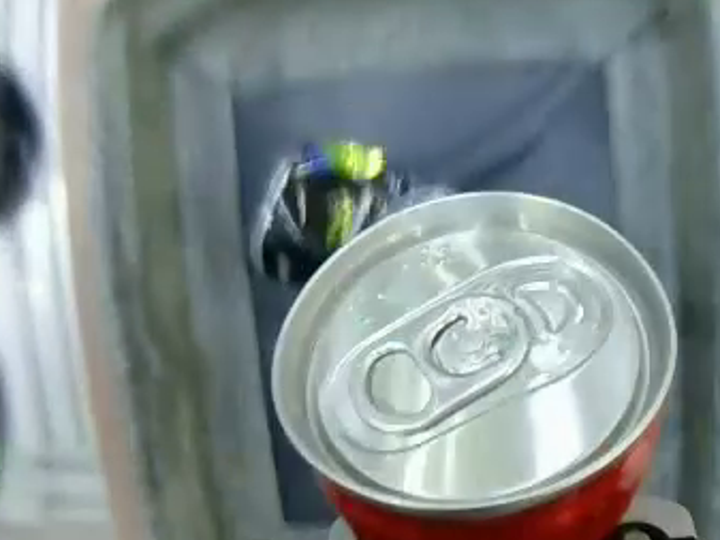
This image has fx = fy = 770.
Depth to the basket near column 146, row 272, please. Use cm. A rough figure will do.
29
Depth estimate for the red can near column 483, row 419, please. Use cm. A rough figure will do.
11
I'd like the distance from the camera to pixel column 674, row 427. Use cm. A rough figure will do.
31
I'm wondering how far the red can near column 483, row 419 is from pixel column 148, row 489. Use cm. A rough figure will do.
21
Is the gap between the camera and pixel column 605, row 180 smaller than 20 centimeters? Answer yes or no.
No.
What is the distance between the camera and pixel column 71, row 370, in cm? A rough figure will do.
53
